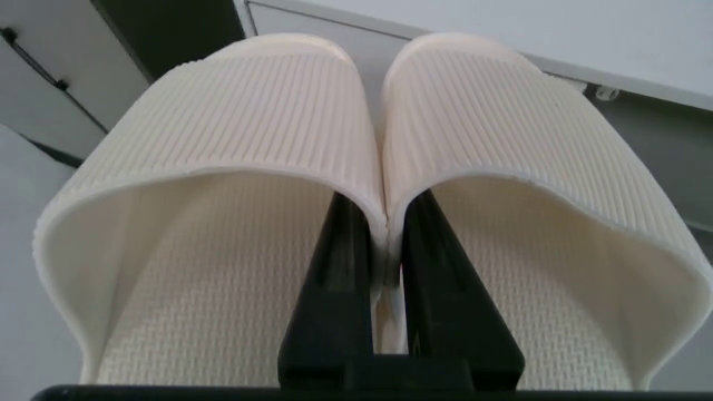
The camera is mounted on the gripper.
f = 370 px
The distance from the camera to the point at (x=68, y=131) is 705 mm.
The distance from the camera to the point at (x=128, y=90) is 519 mm.
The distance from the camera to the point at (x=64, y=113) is 638 mm.
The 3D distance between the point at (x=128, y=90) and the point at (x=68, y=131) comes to 301 mm.
